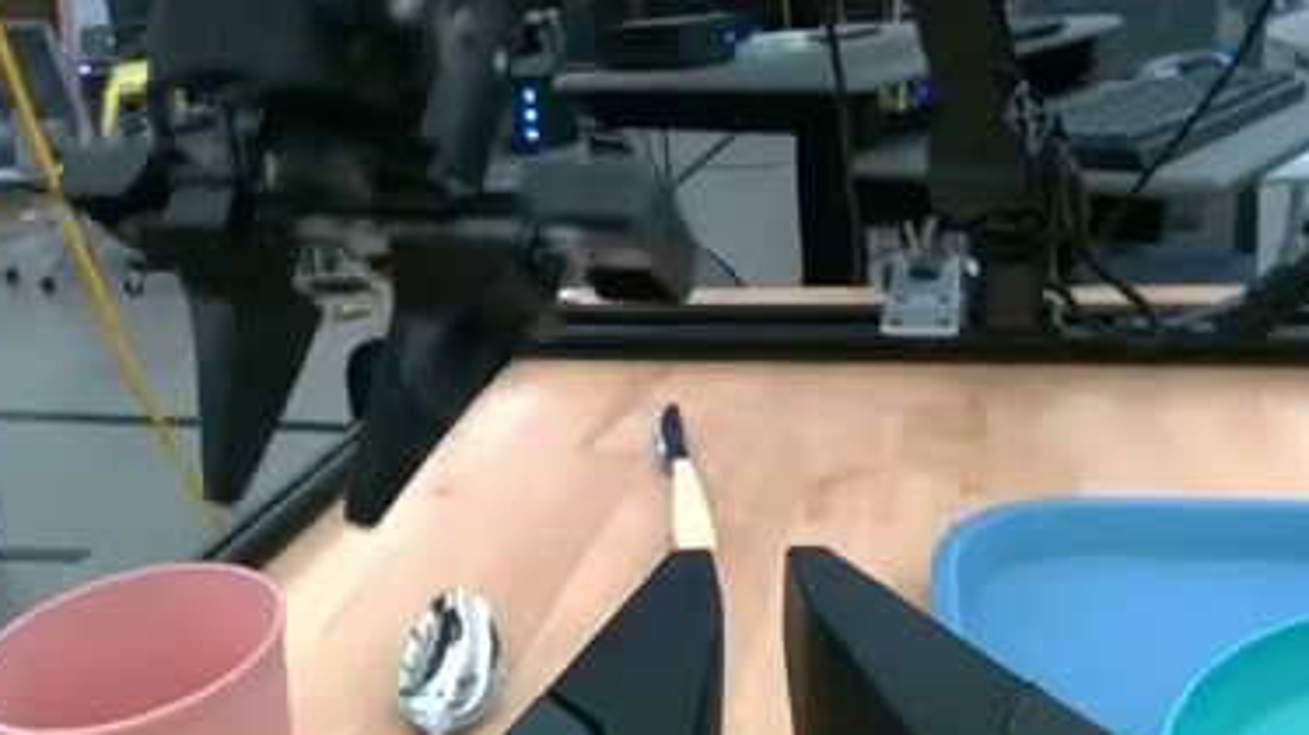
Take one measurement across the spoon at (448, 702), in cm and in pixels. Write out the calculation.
Physical size ≈ 3.6 cm
Edge pixels: (398, 696), (488, 708)
Size in pixels = √((488 - 398)² + (708 - 696)²) = 91 px
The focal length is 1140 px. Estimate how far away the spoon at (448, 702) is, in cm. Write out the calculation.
Distance from the camera = focal length × physical size / size in pixels = 1140 × 3.6 / 91 = 45.1 cm
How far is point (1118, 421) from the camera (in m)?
0.652
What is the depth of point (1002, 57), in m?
0.637
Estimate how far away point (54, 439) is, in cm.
344.5
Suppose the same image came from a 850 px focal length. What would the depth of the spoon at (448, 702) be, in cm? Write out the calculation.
Distance from the camera = focal length × physical size / size in pixels = 850 × 3.6 / 91 = 33.6 cm
